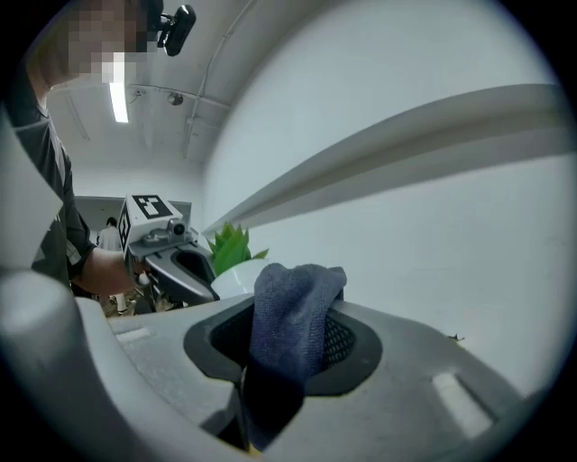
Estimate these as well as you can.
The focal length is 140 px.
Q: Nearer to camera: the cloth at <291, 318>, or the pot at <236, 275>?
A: cloth
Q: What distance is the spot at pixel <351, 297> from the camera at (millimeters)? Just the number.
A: 504
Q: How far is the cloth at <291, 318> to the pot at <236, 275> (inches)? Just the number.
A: 3.4
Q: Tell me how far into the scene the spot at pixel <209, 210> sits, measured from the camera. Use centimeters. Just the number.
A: 180.0
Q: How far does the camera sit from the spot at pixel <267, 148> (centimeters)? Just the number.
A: 69.7
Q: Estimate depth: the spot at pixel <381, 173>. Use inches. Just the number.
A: 16.7
